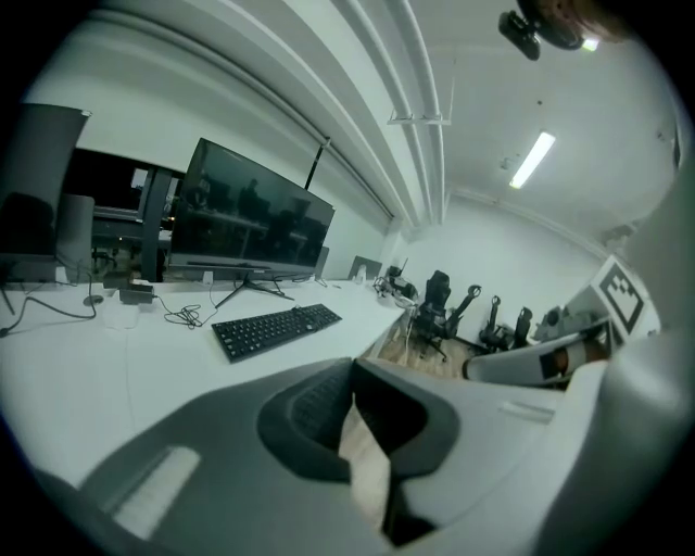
<question>Compute the depth of the keyboard @ column 278, row 328 in camera coordinates. In m, please. Leave out the unit.</question>
<answer>0.44</answer>
<question>Can you tell me whether the point at column 364, row 293 or the point at column 408, row 278 is closer to the camera?</question>
<answer>point at column 364, row 293</answer>
<question>What distance separates the point at column 241, row 276 from the camera? In m, please. Leave out the unit.</question>
<answer>0.63</answer>
<question>How much further from the lens than the point at column 257, row 357 is the point at column 458, row 330? In m, please. Leave out the unit.</question>
<answer>2.62</answer>
<question>Tell me: the point at column 375, row 176 or the point at column 494, row 236, which is nearer the camera?</question>
<answer>point at column 375, row 176</answer>
<question>Using depth, how far is the point at column 241, row 276 from the point at column 458, row 330? In m, please. Leave out the unit.</question>
<answer>3.71</answer>
